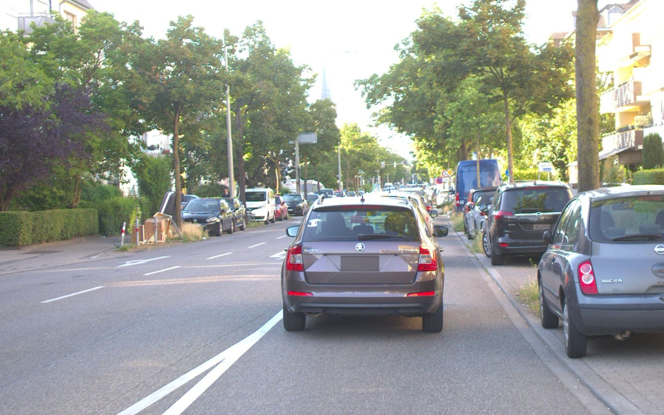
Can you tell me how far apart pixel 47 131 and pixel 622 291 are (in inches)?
1106

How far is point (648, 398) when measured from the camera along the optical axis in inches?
370

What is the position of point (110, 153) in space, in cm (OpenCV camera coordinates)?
(-771, -187, 4432)

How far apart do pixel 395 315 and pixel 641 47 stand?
63.4 m

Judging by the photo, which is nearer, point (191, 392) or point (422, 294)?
point (191, 392)

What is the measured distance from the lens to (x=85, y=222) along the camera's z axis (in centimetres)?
4348

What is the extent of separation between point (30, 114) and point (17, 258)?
520 cm

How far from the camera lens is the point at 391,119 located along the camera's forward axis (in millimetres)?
76514

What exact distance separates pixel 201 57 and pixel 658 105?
39.8m

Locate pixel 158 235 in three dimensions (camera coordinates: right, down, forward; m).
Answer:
(-5.92, 0.95, 43.47)

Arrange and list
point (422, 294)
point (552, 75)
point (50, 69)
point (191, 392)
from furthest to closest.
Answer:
point (50, 69), point (552, 75), point (422, 294), point (191, 392)

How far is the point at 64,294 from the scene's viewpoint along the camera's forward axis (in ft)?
65.7

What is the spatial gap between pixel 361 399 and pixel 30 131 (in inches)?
1171

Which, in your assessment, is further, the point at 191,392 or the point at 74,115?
the point at 74,115

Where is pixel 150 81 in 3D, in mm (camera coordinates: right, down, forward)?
(-6191, -4288, 43455)

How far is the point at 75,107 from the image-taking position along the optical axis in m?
39.8

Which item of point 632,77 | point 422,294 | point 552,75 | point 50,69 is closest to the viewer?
point 422,294

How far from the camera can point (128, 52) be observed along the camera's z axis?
47557 mm

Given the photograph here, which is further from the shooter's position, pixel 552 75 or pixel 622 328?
pixel 552 75

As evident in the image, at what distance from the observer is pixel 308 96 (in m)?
74.1

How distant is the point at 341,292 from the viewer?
41.2ft

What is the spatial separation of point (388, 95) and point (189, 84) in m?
20.8

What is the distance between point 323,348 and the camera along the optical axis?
12424 mm
